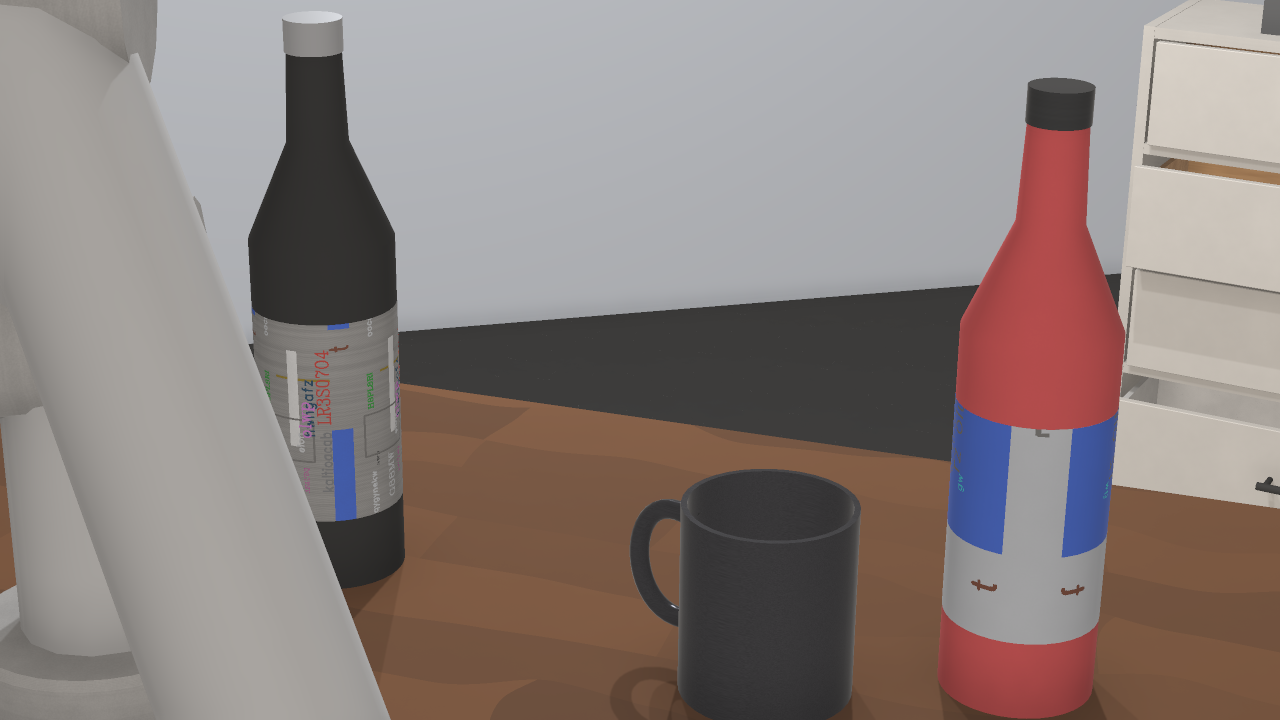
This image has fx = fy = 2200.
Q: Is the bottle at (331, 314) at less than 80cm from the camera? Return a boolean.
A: false
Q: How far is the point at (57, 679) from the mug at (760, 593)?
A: 32.6cm
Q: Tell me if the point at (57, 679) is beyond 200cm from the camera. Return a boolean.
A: false
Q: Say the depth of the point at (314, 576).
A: 78.8cm
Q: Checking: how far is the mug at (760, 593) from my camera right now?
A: 101.7cm
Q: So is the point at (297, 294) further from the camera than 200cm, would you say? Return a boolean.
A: false
